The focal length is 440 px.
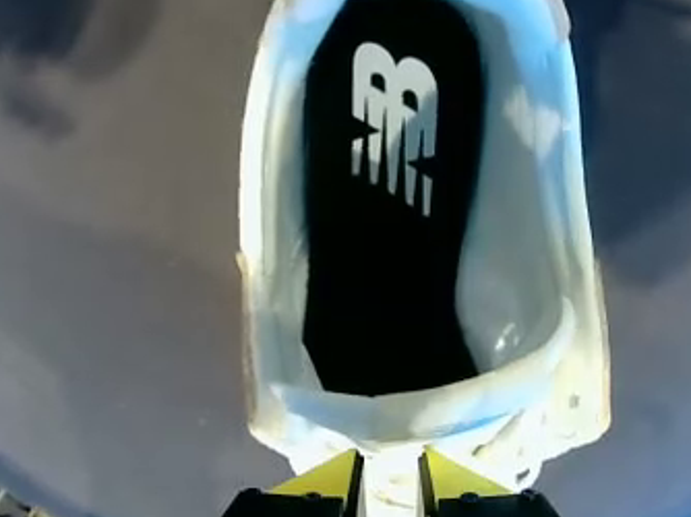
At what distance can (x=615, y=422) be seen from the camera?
0.23 metres

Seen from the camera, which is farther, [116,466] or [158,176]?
[116,466]

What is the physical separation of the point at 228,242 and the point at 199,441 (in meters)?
0.15

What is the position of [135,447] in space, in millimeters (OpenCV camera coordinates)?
(-162, 137, 278)

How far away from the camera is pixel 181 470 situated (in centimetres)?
28.2

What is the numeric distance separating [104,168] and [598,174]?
0.24 metres

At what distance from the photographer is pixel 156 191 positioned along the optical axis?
19.8 centimetres

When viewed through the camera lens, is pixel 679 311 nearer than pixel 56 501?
Yes

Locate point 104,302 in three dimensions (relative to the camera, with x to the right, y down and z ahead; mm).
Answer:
(-143, 23, 228)

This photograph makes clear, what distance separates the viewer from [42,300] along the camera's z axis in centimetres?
23.4

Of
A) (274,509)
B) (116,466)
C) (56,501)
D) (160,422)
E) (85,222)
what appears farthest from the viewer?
(56,501)

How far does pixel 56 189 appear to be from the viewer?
0.20 metres

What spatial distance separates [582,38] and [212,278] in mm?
207

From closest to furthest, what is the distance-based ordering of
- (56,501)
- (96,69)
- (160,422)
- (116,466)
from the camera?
(96,69), (160,422), (116,466), (56,501)

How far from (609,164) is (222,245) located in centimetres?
18.6

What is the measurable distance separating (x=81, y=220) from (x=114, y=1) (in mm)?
116

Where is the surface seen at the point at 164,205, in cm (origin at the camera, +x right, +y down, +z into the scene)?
(-8.9, -2.7, 20.1)

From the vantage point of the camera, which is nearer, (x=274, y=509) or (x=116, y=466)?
(x=274, y=509)

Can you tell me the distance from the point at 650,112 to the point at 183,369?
283 millimetres

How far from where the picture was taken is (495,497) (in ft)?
0.26

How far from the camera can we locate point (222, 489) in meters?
0.29

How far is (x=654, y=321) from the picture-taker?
0.20 metres

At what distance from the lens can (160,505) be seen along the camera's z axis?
0.31m
